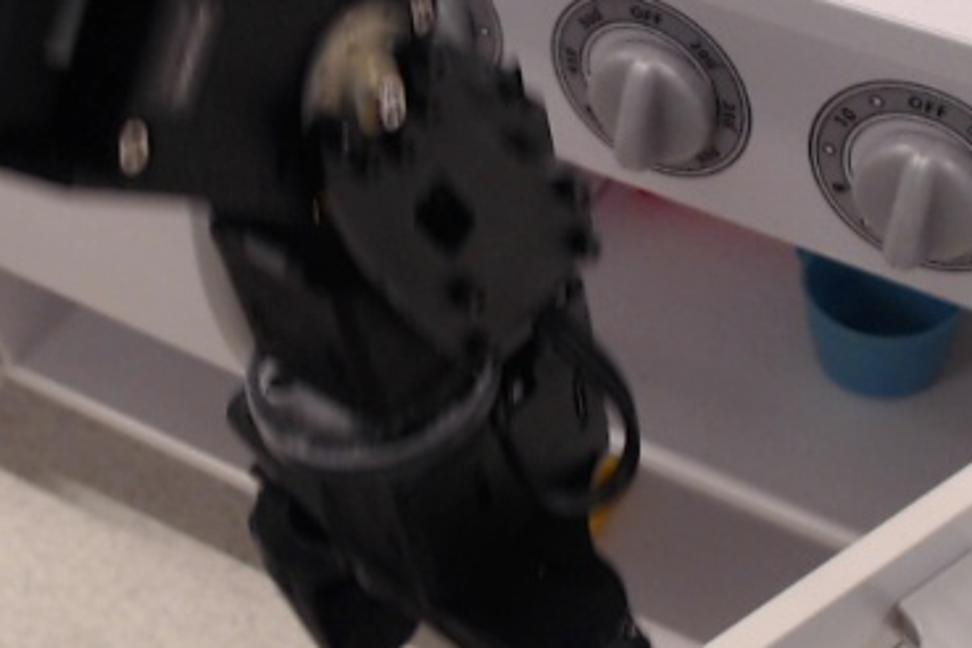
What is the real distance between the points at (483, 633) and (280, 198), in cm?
9.8
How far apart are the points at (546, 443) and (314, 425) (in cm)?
4.7
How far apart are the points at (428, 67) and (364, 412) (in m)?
0.060
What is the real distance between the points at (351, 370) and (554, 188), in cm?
3.9
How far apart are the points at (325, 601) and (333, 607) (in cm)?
0.3
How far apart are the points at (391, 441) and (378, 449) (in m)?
0.002
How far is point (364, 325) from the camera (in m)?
0.221
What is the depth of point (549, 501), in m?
0.282
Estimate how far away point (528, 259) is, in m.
0.232
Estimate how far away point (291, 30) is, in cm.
18.4
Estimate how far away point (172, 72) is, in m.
0.174
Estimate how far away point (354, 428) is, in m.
0.239
